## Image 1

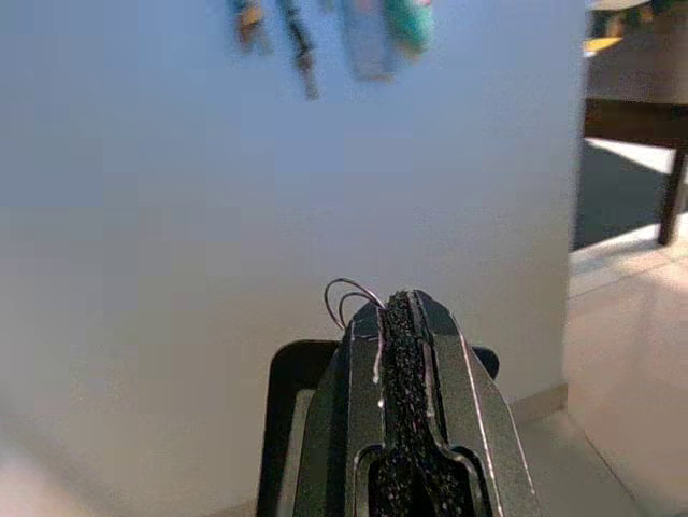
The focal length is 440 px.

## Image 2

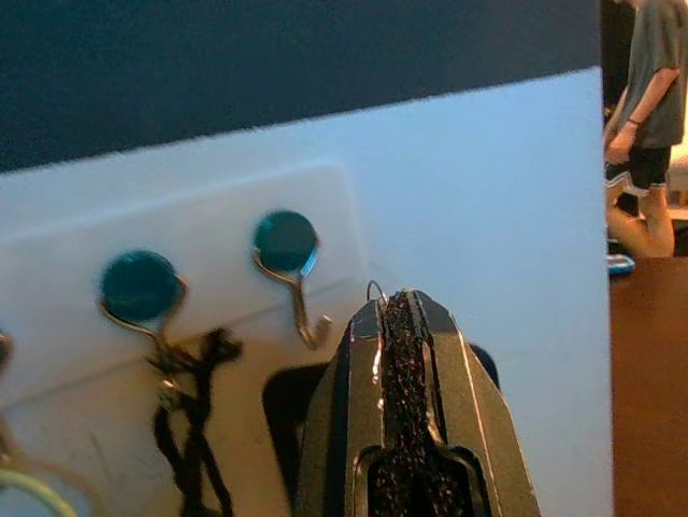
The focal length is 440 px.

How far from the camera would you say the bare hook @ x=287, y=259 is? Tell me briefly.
The bare hook @ x=287, y=259 sits 132 mm from the camera.
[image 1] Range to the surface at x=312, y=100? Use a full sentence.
The surface at x=312, y=100 appears at a camera distance of 498 mm.
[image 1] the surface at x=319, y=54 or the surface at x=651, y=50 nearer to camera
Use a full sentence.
Depth-wise, of the surface at x=319, y=54 and the surface at x=651, y=50, the nearer is the surface at x=319, y=54.
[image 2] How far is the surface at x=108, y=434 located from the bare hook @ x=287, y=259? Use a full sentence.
The direct distance between the surface at x=108, y=434 and the bare hook @ x=287, y=259 works out to 65 mm.
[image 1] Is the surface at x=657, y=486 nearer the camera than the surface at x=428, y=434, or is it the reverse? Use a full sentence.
Checking the surface at x=657, y=486 against the surface at x=428, y=434, the one with less depth is the surface at x=428, y=434.
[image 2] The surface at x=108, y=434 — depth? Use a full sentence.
The distance between the camera and the surface at x=108, y=434 comes out to 112 mm.
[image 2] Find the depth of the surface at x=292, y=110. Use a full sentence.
The image puts the surface at x=292, y=110 at a depth of 139 mm.
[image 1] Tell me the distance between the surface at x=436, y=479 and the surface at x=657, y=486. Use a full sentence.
The surface at x=436, y=479 and the surface at x=657, y=486 are 1056 mm apart.
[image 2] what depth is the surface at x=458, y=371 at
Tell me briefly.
The depth of the surface at x=458, y=371 is 77 mm.
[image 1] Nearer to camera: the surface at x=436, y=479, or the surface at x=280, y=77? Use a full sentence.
Of the surface at x=280, y=77 and the surface at x=436, y=479, the one nearer the lens is the surface at x=436, y=479.
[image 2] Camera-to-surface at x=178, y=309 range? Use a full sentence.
Relative to the camera, the surface at x=178, y=309 sits at a depth of 118 mm.
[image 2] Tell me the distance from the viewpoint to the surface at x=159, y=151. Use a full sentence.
The surface at x=159, y=151 has a depth from the camera of 119 mm.
